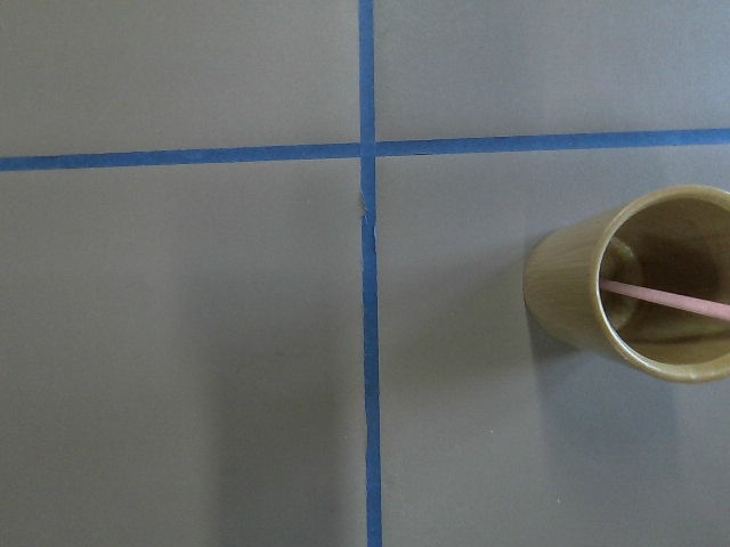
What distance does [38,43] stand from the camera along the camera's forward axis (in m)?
0.376

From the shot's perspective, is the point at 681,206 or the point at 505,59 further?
the point at 505,59

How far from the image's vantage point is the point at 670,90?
0.346 metres

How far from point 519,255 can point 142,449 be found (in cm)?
29.3

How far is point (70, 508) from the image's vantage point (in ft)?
1.219

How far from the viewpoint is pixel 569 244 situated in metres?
0.268

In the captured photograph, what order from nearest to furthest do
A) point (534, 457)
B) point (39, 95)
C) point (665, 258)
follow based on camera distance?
point (665, 258), point (534, 457), point (39, 95)

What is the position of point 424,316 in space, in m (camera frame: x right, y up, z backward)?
(0.039, -0.030, -0.356)

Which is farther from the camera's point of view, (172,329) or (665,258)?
(172,329)

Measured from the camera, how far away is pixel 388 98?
359 millimetres

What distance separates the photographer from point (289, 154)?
0.363m

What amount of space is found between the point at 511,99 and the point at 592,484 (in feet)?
0.858

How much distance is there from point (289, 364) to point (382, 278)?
87 millimetres

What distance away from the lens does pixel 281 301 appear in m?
0.363

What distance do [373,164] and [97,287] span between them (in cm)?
21.2

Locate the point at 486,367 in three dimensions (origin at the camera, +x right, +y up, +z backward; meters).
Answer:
(0.080, -0.064, -0.353)

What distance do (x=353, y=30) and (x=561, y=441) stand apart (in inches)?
12.24

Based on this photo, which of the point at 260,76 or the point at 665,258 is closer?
the point at 665,258

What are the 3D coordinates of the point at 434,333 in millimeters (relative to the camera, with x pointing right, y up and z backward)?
(46, -42, -355)

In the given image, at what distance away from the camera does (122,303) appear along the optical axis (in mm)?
370

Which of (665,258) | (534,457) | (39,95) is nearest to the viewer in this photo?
(665,258)

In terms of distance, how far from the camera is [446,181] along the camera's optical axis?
0.356 metres

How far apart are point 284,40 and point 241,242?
0.143m
